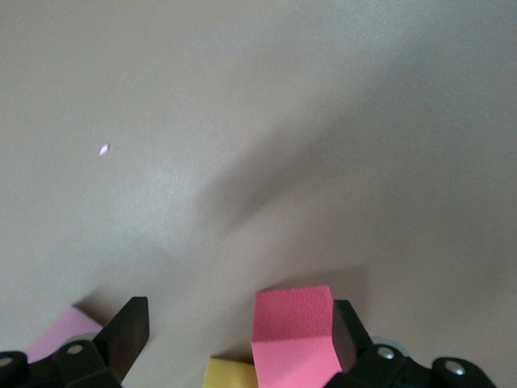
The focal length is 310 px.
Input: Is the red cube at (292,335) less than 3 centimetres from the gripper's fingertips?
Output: No
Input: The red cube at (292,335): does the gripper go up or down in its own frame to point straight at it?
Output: Down
